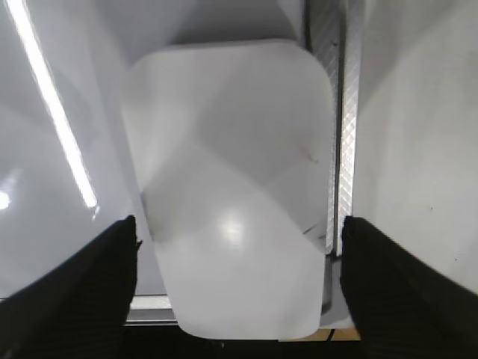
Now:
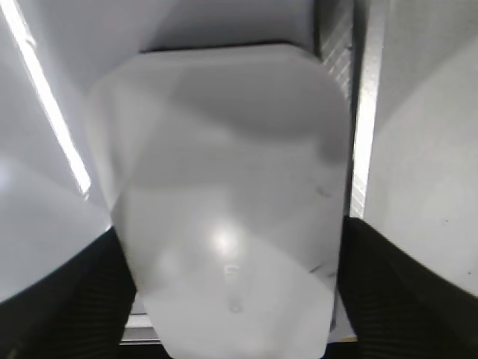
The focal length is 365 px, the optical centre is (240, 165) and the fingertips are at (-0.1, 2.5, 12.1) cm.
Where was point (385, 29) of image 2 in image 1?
[363, 26]
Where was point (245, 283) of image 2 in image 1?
[247, 243]
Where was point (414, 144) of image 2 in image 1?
[394, 132]
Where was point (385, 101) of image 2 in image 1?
[366, 90]
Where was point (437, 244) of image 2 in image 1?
[424, 232]
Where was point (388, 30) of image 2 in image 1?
[366, 26]
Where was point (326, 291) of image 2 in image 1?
[317, 252]
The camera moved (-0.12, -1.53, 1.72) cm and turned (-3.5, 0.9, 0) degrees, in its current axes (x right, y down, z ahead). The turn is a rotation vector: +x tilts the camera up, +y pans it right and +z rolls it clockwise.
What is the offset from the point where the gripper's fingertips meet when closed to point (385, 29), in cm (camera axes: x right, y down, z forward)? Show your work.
Same point in image 1: (363, 26)
Lens distortion: small
Corrected for the turn = (363, 26) rotated by (3.5, -0.9, 0) degrees = (360, 1)
Parallax in y = 1 - 29 = -28 px
Pixels from centre = 1 - 165 = -164 px
Depth = (focal length × move down - pixels from centre × move ahead) / parallax = (365 × (-1.53) - (-164) × 1.72) / (-28) = (-558.45 - (-282.08)) / (-28) = -276.37 / (-28) = 9.9 cm
Right of the camera = (x - centre x) × depth / focal length = (385 - 240) × 9.9 / 365 = 3.9 cm
Down from the camera = (y - centre y) × depth / focal length = (29 - 165) × 9.9 / 365 = -3.7 cm
From the fingertips = (right, down, depth) - fingertips = (3.9, -3.7, 9.9) - (-0.1, 2.5, 12.1) = (4.0, -6.2, -2.2) cm
Is that point where the fingertips would close? no
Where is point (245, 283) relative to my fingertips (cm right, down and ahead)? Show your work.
Same point in image 1: (247, 243)
Lens distortion: small
Corrected for the turn = (247, 243) rotated by (3.5, -0.9, 0) degrees = (241, 220)
Parallax in y = 220 - 283 = -63 px
Pixels from centre = 220 - 165 = 55 px
Depth = (focal length × move down - pixels from centre × move ahead) / parallax = (365 × (-1.53) - 55 × 1.72) / (-63) = (-558.45 - 94.6) / (-63) = -653.05 / (-63) = 10.4 cm
Right of the camera = (x - centre x) × depth / focal length = (245 - 240) × 10.4 / 365 = 0.1 cm
Down from the camera = (y - centre y) × depth / focal length = (283 - 165) × 10.4 / 365 = 3.4 cm
From the fingertips = (right, down, depth) - fingertips = (0.1, 3.4, 10.4) - (-0.1, 2.5, 12.1) = (0.2, 0.9, -1.7) cm
Is that point where the fingertips would close? yes
